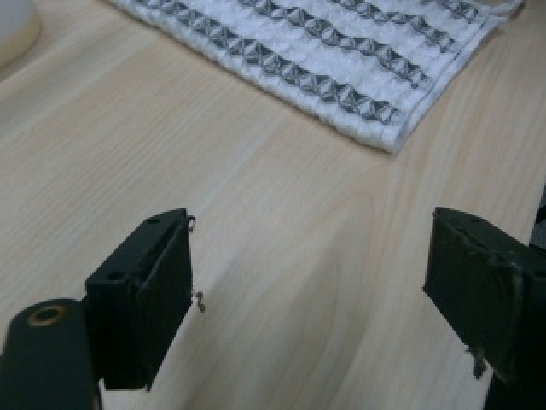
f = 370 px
<question>In three-dimensional space, how far apart are the spot at (256, 175) and the towel seen at (330, 52) in cm?</question>
<answer>8.1</answer>
<question>Is the towel seen at (330, 52) in front of the spot at (406, 357), as seen from the camera?</question>
<answer>no</answer>
<question>Depth of the spot at (529, 152) from the viewer in cm?</question>
<answer>15.9</answer>
<question>Need the camera-distance difference: the spot at (313, 86) minus the spot at (256, 175). Measure in cm.</question>
<answer>2.4</answer>
<question>How far off is the spot at (284, 79) from whoever took this picture in cm?</question>
<answer>16.8</answer>
<question>How much distance separates the camera from the spot at (48, 185) in cm?</question>
<answer>13.4</answer>
